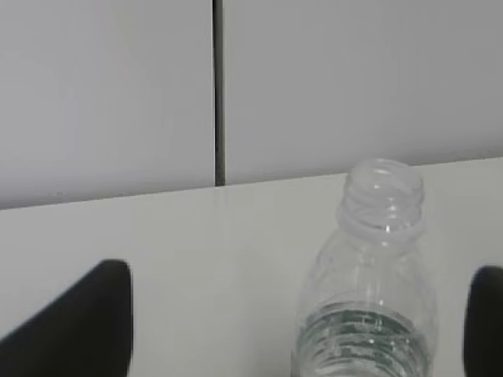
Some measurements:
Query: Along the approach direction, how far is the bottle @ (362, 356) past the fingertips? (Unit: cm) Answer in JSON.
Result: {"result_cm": 8.5}
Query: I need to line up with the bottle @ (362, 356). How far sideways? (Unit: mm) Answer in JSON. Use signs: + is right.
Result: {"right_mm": 23}
